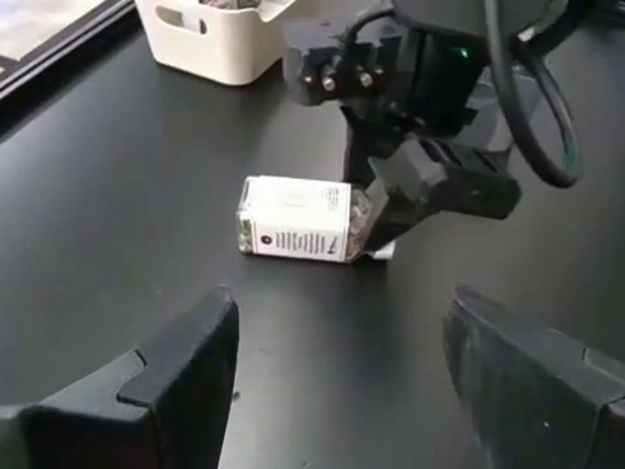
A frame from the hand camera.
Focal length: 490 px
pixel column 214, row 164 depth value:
415 millimeters
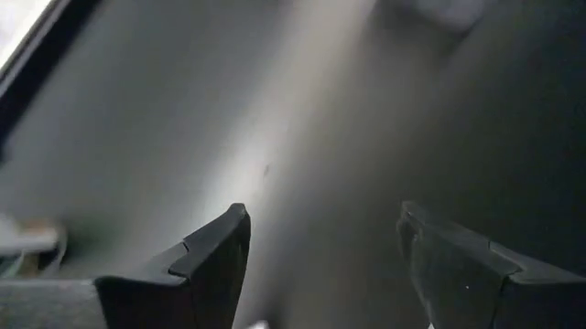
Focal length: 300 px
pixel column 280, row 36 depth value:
354 millimeters
